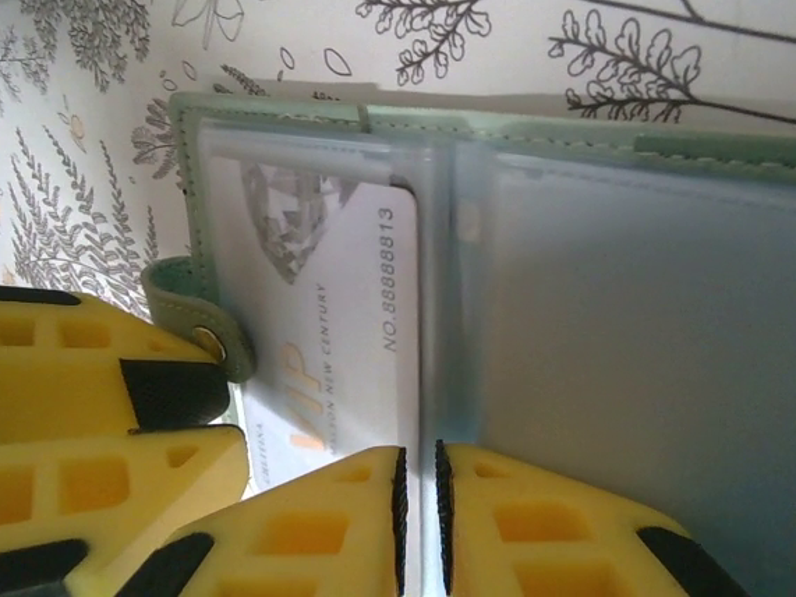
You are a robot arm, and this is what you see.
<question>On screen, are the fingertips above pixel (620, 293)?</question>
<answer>no</answer>
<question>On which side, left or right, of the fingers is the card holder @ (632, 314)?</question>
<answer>right</answer>
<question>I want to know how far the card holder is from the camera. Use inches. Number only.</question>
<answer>2.6</answer>
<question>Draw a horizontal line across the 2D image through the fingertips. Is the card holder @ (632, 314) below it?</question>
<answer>no</answer>
